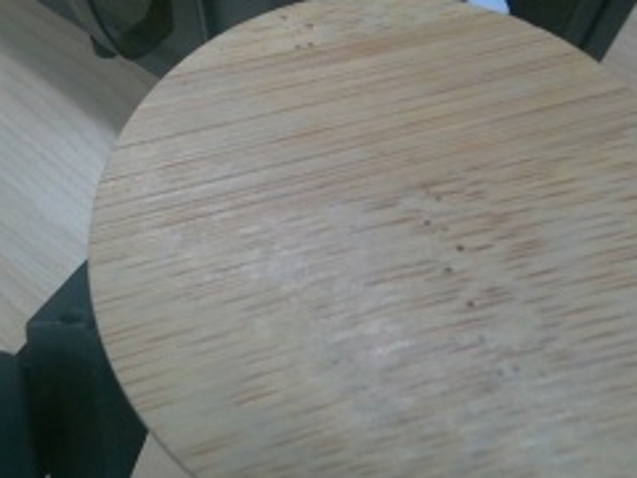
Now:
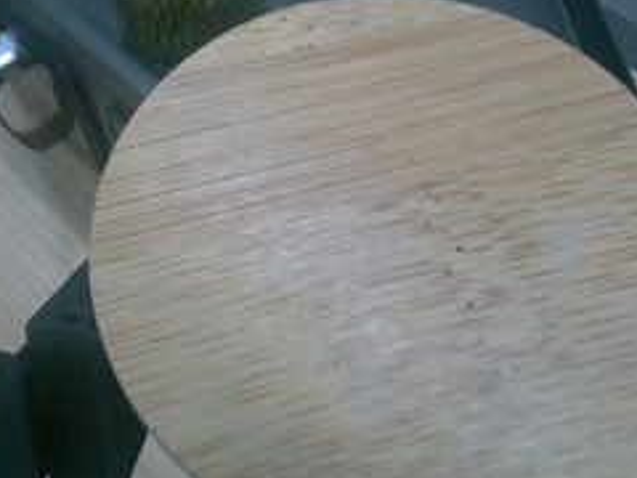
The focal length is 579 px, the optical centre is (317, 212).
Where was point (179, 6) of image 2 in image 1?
out of view
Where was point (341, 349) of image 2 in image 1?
moved
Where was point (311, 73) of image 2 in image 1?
moved
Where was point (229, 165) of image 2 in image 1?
moved
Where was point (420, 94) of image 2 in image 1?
moved
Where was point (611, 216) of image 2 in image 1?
moved
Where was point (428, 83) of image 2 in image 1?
moved
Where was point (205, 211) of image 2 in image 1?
moved
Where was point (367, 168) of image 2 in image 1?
moved
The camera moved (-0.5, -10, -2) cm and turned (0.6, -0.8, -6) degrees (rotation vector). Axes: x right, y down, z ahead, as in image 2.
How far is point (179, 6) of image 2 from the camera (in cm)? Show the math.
In image 1: out of view, so can't triangulate
Depth ≈ 21.0 cm
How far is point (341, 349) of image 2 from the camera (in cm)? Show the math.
In image 1: it moved, so can't triangulate
Depth ≈ 5.2 cm
